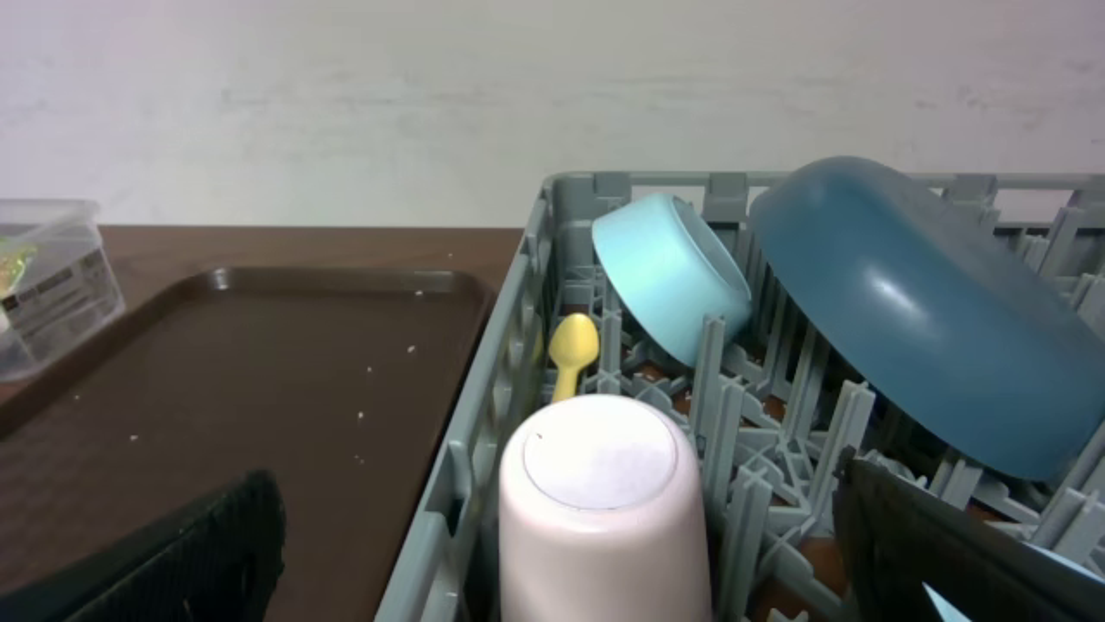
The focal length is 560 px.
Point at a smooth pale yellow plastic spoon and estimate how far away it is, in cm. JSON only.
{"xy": [574, 346], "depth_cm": 37.1}
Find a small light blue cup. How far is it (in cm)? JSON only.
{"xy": [674, 273], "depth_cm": 31.4}
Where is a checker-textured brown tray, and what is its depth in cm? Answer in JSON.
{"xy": [282, 370], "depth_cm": 40.9}
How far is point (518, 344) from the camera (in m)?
0.298
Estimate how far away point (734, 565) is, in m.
0.218
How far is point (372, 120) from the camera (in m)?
0.584
